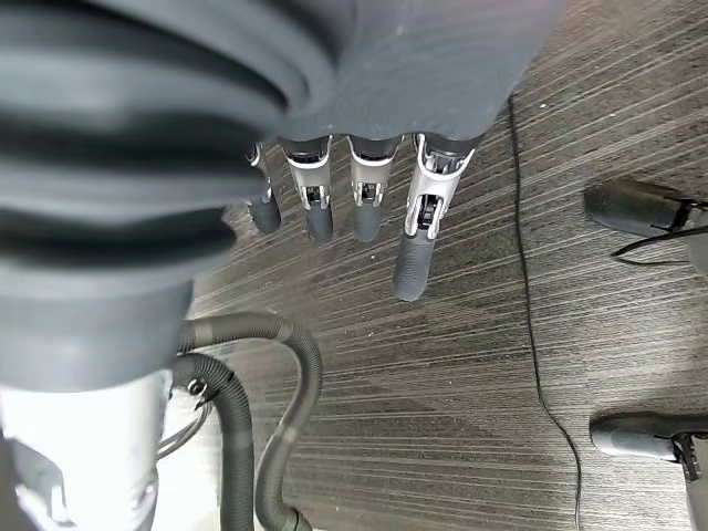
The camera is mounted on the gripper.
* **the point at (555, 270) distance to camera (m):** 0.535
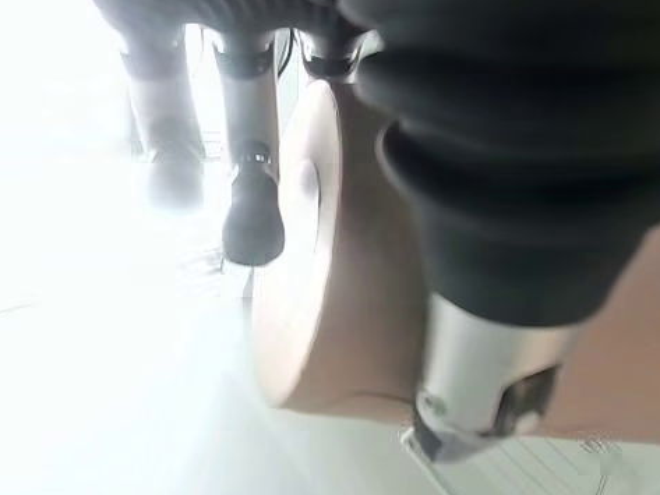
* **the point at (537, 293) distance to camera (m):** 0.064
